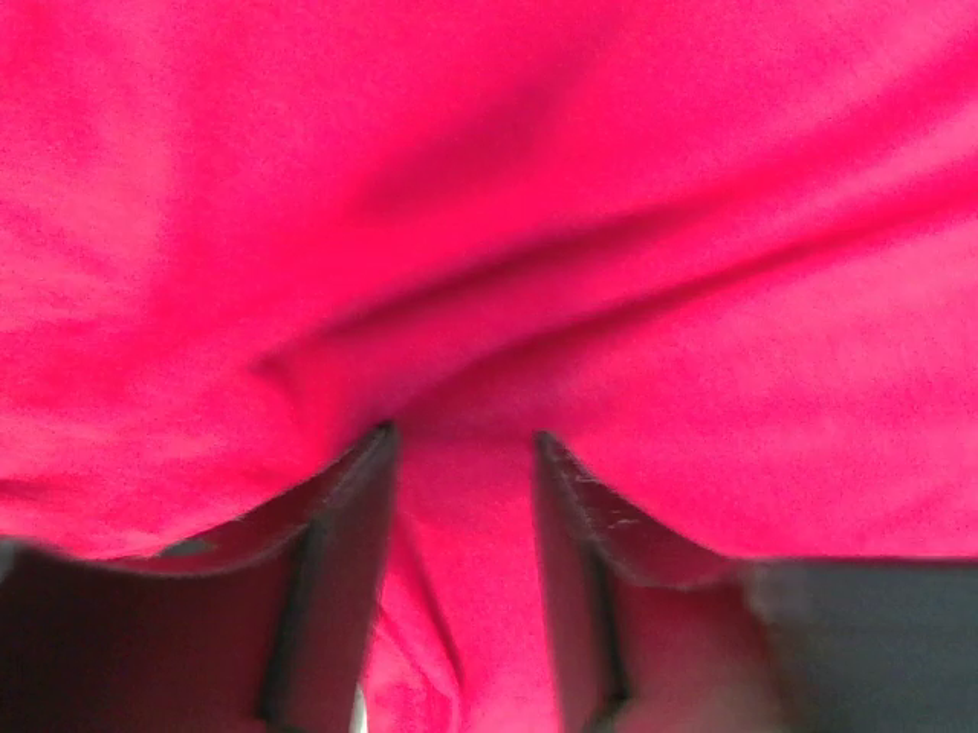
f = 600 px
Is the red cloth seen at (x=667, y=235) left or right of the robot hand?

right

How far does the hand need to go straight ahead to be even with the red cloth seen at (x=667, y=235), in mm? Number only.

26

